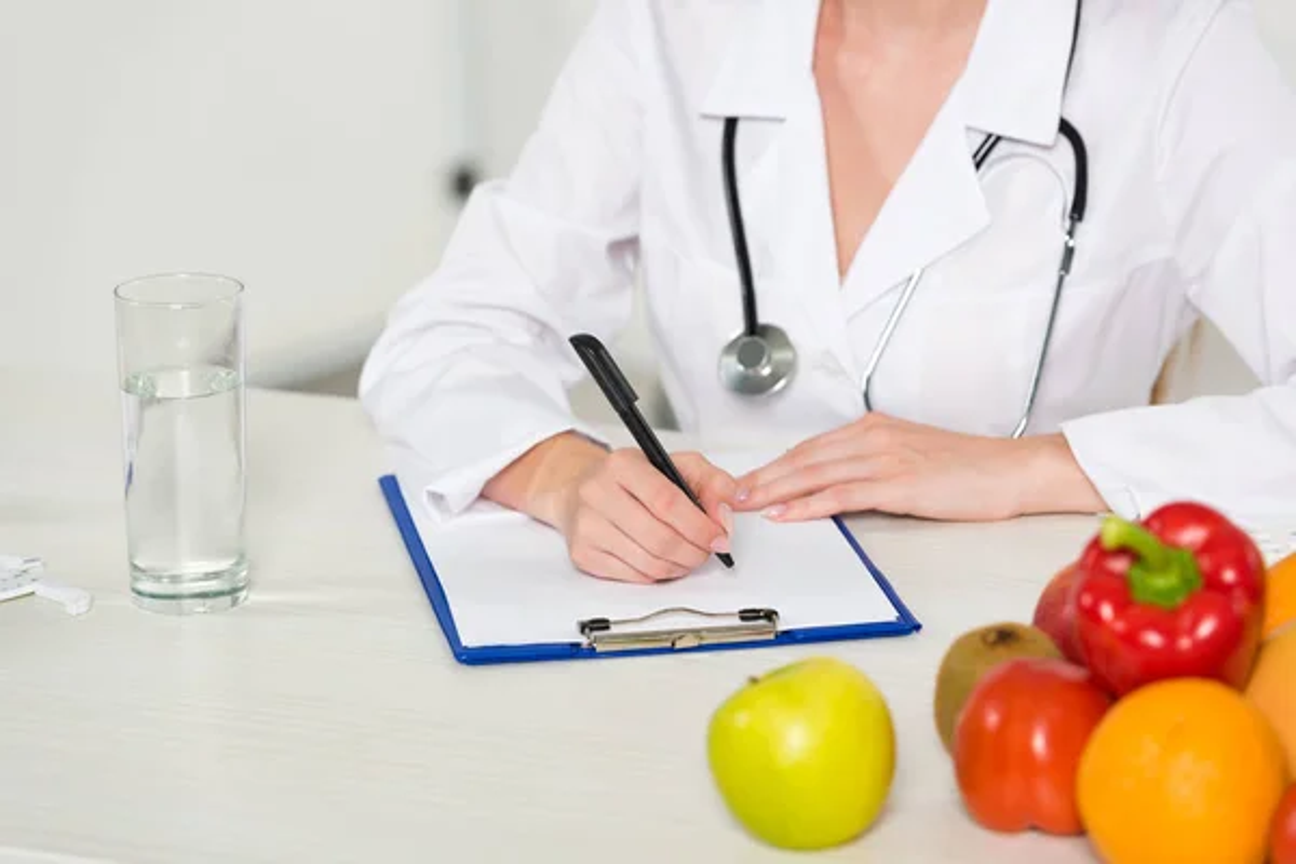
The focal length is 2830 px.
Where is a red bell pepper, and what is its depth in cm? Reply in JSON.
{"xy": [1169, 599], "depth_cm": 107.4}
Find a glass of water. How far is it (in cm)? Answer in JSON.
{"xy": [184, 439], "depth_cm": 134.2}
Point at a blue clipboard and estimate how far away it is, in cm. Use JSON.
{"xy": [590, 653], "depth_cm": 130.1}
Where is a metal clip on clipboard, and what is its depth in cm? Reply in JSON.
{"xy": [679, 636], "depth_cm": 131.2}
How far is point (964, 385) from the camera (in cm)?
171.5
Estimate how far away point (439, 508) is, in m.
1.48
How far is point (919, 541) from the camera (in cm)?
146.5
